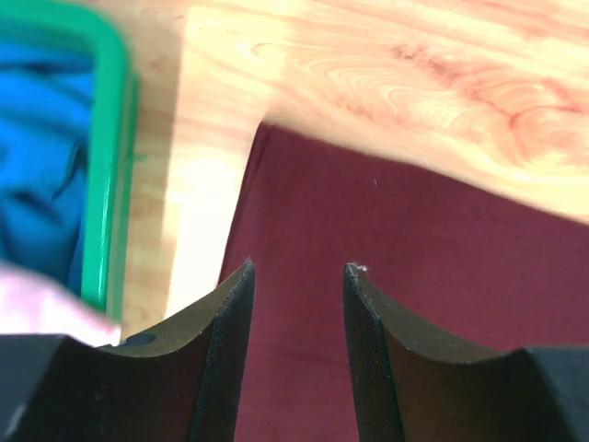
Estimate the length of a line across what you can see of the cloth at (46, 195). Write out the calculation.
Actual size ~ 12.1 cm
Opposite edges: (46, 50), (46, 274)
Apparent size = 274 - 50 = 224 px
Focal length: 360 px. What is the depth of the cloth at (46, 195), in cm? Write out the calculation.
Depth = focal length * actual size / apparent size = 360 * 12.1 / 224 = 19.4 cm
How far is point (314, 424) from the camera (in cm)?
27.3
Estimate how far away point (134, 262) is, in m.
0.235
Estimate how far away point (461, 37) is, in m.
0.212
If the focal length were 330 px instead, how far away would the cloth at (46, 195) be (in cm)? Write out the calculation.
Depth = focal length * actual size / apparent size = 330 * 12.1 / 224 = 17.8 cm
